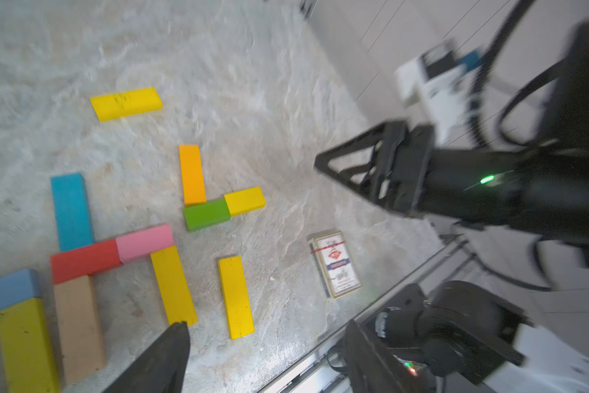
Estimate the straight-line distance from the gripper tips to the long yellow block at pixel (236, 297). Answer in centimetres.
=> roughly 20.5 centimetres
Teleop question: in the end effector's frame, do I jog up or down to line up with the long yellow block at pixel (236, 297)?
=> Move the gripper down.
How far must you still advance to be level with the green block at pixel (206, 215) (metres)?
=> 0.208 metres from the fingertips.
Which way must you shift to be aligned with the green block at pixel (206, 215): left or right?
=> From what I can see, left.
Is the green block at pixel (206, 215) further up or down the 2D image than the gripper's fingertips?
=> The green block at pixel (206, 215) is further up in the 2D image.
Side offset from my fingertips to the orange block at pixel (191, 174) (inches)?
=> My estimate is 4.4 inches left.
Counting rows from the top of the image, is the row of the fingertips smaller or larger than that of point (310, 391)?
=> The row number is smaller for the fingertips.
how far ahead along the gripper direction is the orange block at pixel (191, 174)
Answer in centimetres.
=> Something like 24.6 centimetres.
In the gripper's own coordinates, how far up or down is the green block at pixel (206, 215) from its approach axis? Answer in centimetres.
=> Shift 6.2 centimetres down.
